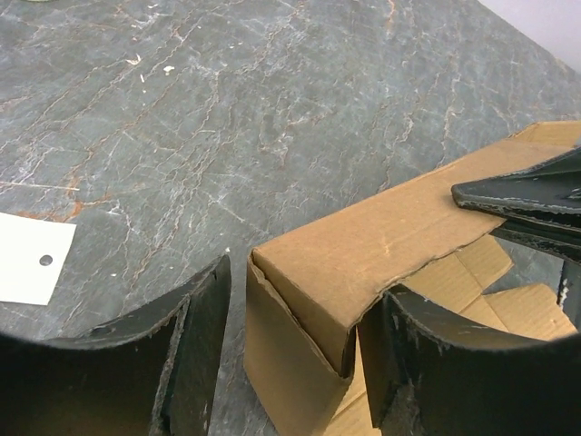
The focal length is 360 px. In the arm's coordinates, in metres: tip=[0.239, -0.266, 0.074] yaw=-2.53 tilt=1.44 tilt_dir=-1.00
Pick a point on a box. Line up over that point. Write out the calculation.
Box: at (325, 283)
Where the gripper would land: (290, 265)
Error right in the image ≈ 0.000 m
Error up in the image ≈ -0.023 m
Image right, in the arm's axes = (cos(yaw), sin(yaw)) = (cos(-2.53), sin(-2.53)) = (-0.819, -0.574)
Image up, in the arm's axes = (-sin(yaw), cos(yaw)) = (0.574, -0.819)
Move = error right × image right + error up × image up = 0.000 × (-0.819, -0.574) + (-0.023) × (0.574, -0.819) = (-0.013, 0.019) m
Target = tip + move = (0.239, -0.266) + (-0.013, 0.019) = (0.226, -0.247) m
Length of the move = √((-0.013)² + 0.019²) = 0.023 m
Lined up to begin with (within 0.02 m)? 0.023 ≥ 0.02, so no
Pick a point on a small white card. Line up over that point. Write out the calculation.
Small white card: at (34, 245)
Where the gripper would land: (290, 265)
Error right in the image ≈ -0.121 m
Error up in the image ≈ 0.024 m
Image right, in the arm's axes = (cos(yaw), sin(yaw)) = (cos(-2.53), sin(-2.53)) = (-0.819, -0.574)
Image up, in the arm's axes = (-sin(yaw), cos(yaw)) = (0.574, -0.819)
Move = error right × image right + error up × image up = -0.121 × (-0.819, -0.574) + 0.024 × (0.574, -0.819) = (0.113, 0.050) m
Target = tip + move = (0.239, -0.266) + (0.113, 0.050) = (0.352, -0.216) m
Length of the move = √(0.113² + 0.050²) = 0.124 m
Lined up to begin with (within 0.02 m)? 0.124 ≥ 0.02, so no
